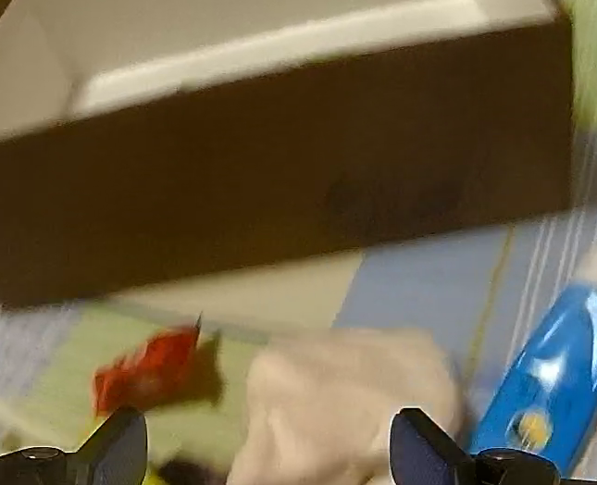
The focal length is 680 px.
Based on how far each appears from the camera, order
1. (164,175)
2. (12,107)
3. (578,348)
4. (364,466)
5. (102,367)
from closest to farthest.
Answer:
1. (364,466)
2. (578,348)
3. (164,175)
4. (102,367)
5. (12,107)

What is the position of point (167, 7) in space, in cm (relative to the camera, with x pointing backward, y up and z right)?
(-51.7, 18.5, -10.1)

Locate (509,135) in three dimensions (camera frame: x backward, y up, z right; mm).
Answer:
(-308, 50, 98)

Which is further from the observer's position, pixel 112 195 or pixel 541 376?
pixel 112 195

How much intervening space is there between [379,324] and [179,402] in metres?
0.105

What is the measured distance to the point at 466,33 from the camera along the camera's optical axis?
0.269 meters

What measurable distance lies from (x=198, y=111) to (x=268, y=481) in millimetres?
157

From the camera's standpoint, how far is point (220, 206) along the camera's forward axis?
0.338m

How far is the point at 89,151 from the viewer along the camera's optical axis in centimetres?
31.0

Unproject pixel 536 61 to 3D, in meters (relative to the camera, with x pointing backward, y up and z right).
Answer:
(-0.278, 0.077, 0.102)

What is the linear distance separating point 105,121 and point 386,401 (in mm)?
170

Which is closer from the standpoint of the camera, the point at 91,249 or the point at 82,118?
the point at 82,118

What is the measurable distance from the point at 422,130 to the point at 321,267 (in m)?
0.098

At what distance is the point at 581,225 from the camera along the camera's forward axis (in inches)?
13.39

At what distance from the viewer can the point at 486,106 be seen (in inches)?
11.62

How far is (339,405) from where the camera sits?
250 mm

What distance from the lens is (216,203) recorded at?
33.7 cm

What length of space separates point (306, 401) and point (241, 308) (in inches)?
4.65

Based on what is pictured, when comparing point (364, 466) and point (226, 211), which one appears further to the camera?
point (226, 211)

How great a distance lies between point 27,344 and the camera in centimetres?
38.1

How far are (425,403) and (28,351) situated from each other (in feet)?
0.785

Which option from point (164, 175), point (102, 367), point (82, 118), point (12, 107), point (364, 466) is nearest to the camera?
point (364, 466)

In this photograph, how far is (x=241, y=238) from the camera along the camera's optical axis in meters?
0.356
